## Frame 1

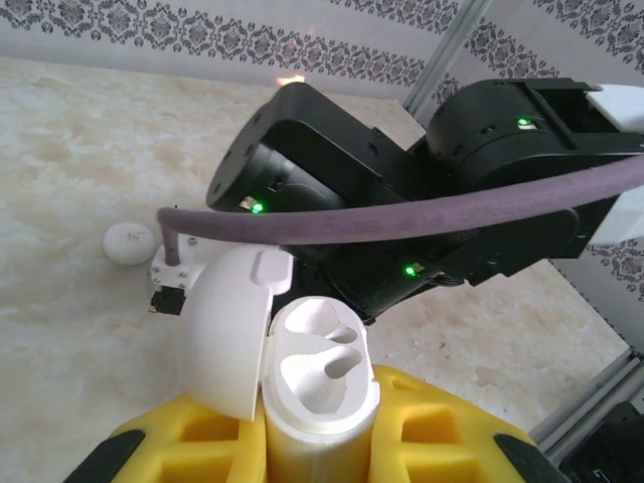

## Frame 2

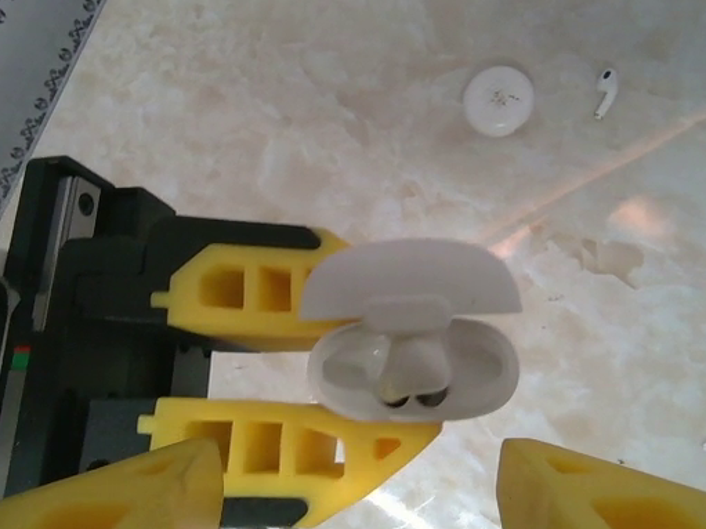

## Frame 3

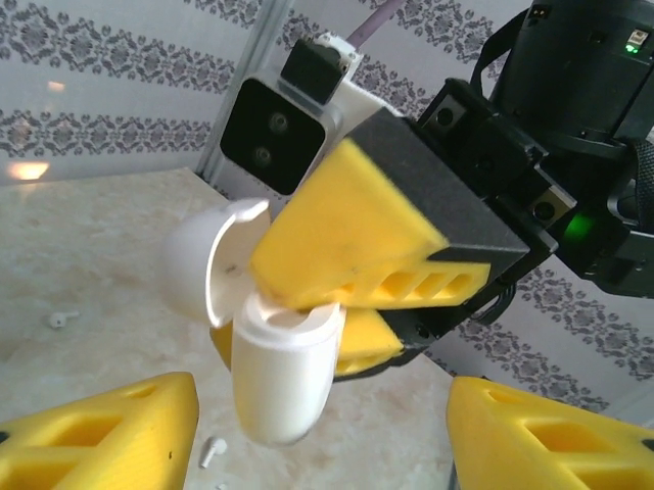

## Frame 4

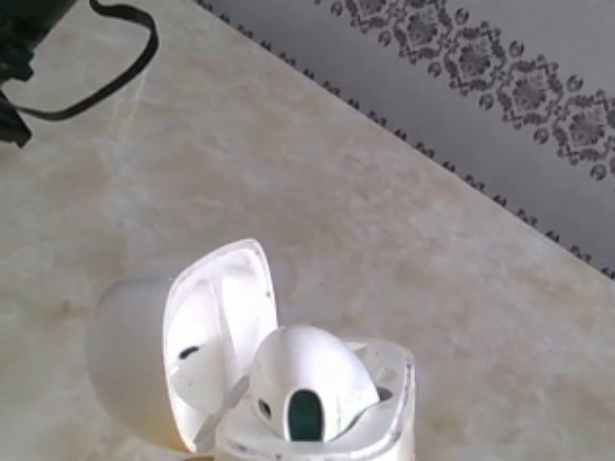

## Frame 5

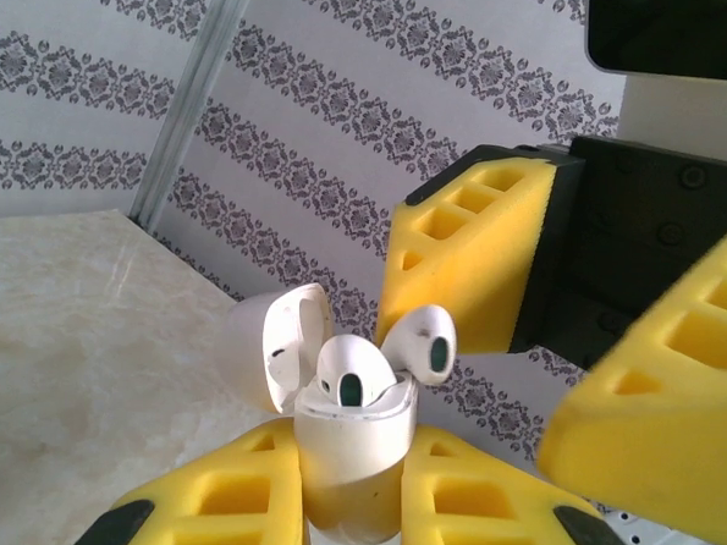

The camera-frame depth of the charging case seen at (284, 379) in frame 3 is 74 mm.
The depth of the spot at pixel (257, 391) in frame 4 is 82 mm.
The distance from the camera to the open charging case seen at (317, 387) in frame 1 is 71 mm.
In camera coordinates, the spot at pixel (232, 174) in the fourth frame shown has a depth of 551 mm.
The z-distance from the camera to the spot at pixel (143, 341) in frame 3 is 458 mm.
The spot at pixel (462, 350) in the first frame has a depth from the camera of 501 mm.
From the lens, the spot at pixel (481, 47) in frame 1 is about 870 mm away.
